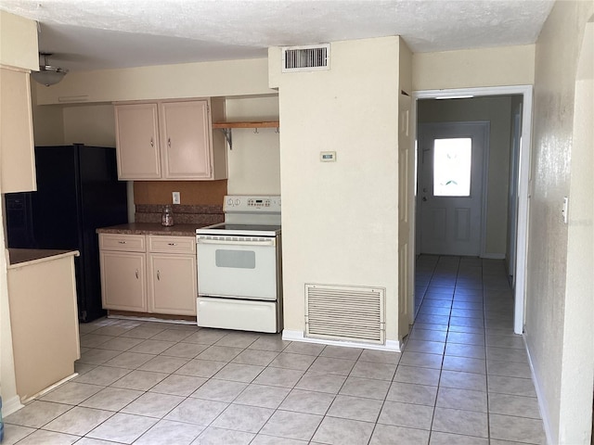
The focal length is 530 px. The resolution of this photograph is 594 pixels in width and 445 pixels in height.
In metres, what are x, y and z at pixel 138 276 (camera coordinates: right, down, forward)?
(-1.43, 0.49, 4.82)

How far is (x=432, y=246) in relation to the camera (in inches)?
310

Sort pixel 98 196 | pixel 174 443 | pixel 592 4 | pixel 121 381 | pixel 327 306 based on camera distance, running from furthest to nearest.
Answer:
pixel 98 196, pixel 327 306, pixel 121 381, pixel 174 443, pixel 592 4

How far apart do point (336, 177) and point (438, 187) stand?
13.6ft

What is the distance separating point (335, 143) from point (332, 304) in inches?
48.6

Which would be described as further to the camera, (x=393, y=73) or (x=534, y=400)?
(x=393, y=73)

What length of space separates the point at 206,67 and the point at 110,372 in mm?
2621

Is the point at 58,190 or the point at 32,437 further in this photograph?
the point at 58,190

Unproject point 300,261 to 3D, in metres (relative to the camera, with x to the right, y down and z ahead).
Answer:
(0.03, 0.31, 4.18)

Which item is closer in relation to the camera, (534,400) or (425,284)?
(534,400)

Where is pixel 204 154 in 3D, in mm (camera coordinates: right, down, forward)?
(-824, -609, 4754)

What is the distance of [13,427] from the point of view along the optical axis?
9.52 ft

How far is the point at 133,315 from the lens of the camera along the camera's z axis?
4.97m

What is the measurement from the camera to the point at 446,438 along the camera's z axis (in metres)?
2.71

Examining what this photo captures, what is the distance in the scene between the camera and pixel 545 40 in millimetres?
3385

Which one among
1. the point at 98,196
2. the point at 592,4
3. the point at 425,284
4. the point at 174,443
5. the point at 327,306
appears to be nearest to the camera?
the point at 592,4

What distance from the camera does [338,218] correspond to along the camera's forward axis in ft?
13.2

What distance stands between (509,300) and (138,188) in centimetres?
388

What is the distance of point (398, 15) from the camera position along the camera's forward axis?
10.3 ft

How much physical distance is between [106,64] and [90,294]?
205 centimetres

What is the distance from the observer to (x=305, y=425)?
9.42 feet

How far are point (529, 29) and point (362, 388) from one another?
260cm

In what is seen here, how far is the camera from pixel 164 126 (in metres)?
4.83
